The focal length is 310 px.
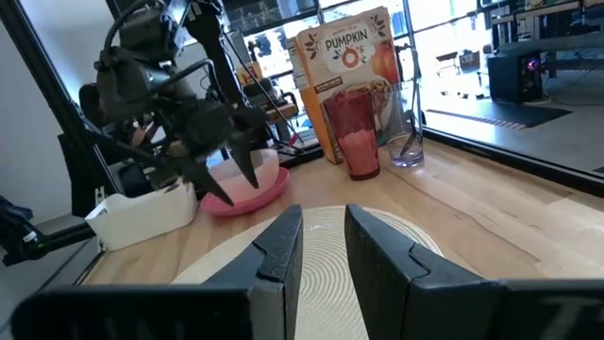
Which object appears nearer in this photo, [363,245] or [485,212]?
[363,245]

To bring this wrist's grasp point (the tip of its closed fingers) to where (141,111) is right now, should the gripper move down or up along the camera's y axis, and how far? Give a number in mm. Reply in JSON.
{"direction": "up", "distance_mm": 86}

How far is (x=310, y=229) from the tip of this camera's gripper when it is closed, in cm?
36.5

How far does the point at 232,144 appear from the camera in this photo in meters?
0.435

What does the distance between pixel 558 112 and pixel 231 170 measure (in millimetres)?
3091

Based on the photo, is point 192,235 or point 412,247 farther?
point 192,235

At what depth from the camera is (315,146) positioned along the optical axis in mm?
820

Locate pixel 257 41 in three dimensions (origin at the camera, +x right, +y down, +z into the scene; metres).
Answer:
(-0.601, -1.809, 4.269)

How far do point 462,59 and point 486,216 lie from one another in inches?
185.56

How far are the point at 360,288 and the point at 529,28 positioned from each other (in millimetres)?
4100

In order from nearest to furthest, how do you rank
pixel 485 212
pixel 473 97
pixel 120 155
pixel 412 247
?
pixel 412 247, pixel 485 212, pixel 120 155, pixel 473 97

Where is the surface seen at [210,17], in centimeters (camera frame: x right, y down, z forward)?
(-17.9, -30.7, 61.0)

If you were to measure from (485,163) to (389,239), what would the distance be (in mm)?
506

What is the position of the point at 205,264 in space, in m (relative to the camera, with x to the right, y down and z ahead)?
(-0.143, 0.143, 0.460)

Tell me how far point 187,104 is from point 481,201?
0.412 m

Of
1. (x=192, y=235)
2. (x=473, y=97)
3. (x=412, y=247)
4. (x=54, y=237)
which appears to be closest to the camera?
(x=412, y=247)

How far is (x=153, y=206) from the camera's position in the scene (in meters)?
0.593

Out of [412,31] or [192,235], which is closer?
[192,235]

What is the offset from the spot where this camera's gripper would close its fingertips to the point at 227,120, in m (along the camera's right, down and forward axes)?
(-0.102, -0.082, 0.280)

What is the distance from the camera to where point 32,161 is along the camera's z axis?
3.119 meters

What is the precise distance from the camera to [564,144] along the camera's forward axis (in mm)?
2085

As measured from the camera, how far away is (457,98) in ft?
12.766

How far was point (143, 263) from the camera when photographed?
0.532 metres

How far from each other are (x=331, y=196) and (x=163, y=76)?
33.2 centimetres

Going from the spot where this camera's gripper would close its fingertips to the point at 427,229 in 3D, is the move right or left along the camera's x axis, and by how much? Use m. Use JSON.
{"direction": "right", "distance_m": 0.152}

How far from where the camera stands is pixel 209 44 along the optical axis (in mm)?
634

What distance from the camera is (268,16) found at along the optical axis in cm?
418.0
